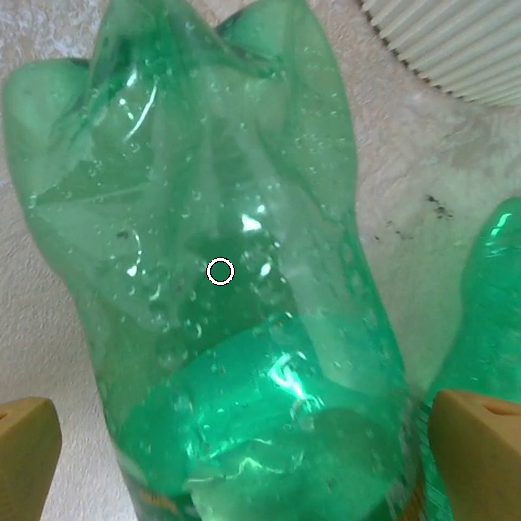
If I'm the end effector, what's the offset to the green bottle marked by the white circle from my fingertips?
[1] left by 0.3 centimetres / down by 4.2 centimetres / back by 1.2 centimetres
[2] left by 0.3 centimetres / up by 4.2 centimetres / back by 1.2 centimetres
[2]
